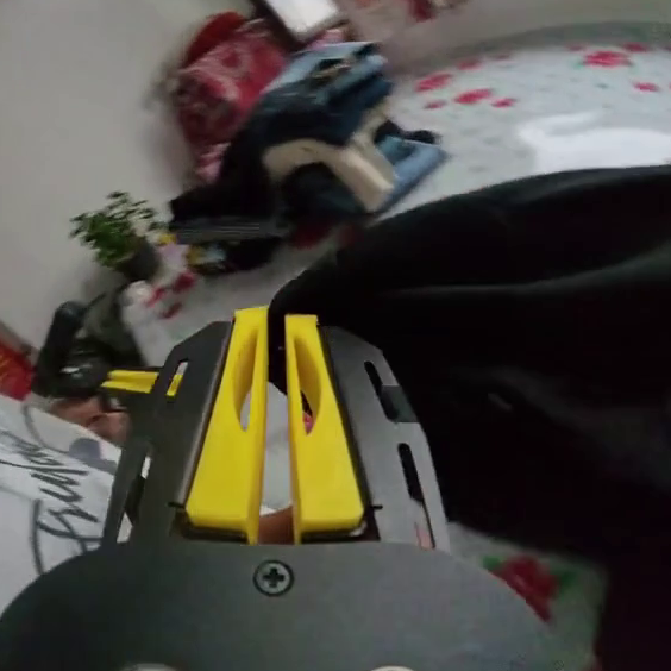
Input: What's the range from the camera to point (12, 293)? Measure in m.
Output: 1.357 m
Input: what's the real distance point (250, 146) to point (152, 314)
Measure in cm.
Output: 79.4 cm
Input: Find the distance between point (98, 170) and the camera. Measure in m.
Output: 1.454 m
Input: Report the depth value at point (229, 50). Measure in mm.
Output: 1357 mm
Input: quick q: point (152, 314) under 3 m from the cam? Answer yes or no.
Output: yes
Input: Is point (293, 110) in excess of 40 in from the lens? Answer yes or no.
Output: no
